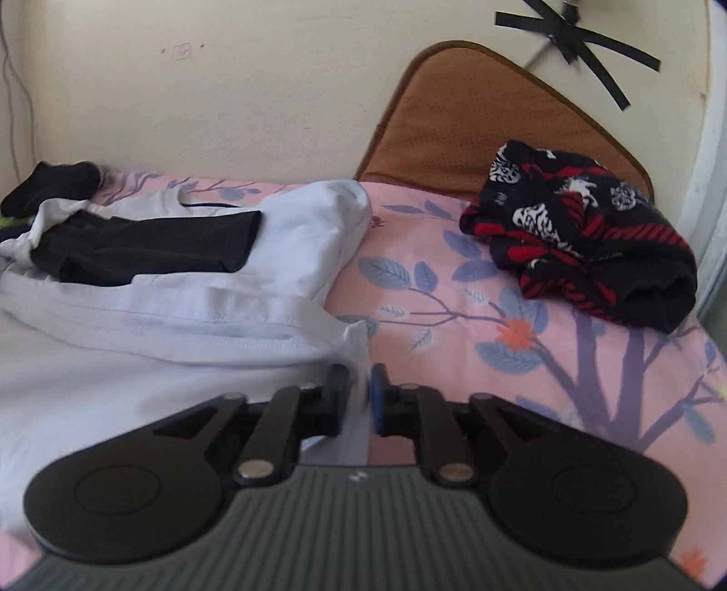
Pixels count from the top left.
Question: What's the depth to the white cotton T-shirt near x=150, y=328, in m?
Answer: 0.163

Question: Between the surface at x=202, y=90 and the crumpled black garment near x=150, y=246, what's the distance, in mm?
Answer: 292

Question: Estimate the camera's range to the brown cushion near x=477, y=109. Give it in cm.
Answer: 32.4

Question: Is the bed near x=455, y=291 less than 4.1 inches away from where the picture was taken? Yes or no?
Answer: no

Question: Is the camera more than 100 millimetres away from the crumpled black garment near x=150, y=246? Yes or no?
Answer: yes

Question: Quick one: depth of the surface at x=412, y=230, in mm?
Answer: 305

